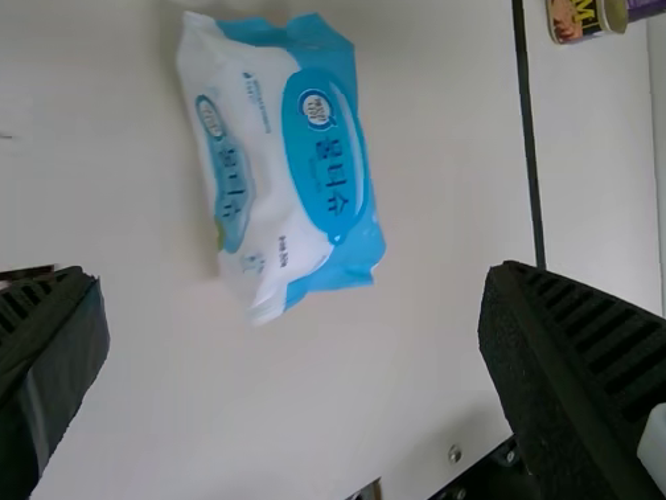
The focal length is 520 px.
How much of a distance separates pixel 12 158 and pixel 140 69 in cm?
7.0

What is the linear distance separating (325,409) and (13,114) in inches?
9.08

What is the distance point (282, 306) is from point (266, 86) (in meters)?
0.104

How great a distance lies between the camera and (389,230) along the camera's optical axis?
1.158 ft

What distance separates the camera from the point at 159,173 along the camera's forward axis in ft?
0.814

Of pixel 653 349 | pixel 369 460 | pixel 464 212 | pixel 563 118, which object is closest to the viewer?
pixel 653 349

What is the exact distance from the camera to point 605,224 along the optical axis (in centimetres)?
57.8

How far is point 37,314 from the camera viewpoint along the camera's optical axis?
94 mm

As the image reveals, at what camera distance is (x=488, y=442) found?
0.440m

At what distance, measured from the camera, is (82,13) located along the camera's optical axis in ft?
0.727

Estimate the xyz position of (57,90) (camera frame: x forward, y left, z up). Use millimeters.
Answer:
(217, 119, 69)

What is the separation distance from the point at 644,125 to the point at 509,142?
0.319 metres

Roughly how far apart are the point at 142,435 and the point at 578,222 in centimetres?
46.5

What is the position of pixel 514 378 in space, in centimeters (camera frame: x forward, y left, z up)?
(9.6, -3.4, -2.4)

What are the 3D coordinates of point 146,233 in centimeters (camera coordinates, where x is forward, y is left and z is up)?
(24.5, 8.9, 0.8)

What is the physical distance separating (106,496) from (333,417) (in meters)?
0.137

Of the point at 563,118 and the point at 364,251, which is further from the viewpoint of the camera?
the point at 563,118

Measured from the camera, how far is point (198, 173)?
261 millimetres

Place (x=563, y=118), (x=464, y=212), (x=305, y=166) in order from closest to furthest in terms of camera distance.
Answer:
1. (x=305, y=166)
2. (x=464, y=212)
3. (x=563, y=118)

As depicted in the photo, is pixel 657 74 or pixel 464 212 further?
pixel 657 74

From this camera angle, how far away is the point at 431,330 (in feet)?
1.268

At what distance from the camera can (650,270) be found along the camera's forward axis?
672 mm

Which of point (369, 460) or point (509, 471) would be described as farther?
point (509, 471)
